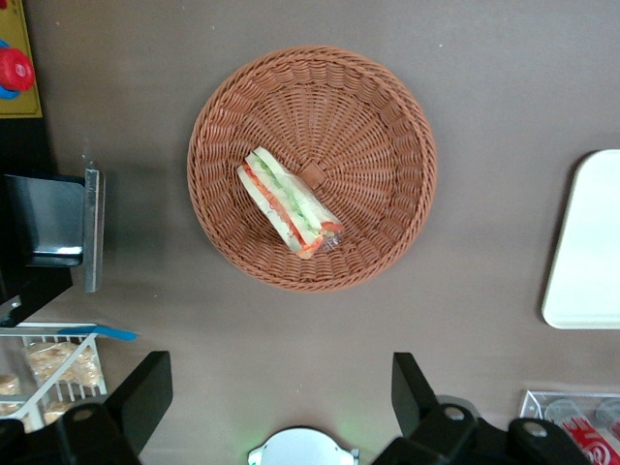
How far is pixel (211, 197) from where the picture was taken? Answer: 47.2cm
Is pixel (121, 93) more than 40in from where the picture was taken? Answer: no
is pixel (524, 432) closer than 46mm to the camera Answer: no
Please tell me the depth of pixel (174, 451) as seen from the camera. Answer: 68.9cm
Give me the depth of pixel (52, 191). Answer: 43.7cm
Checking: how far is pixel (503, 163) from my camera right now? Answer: 48.8cm
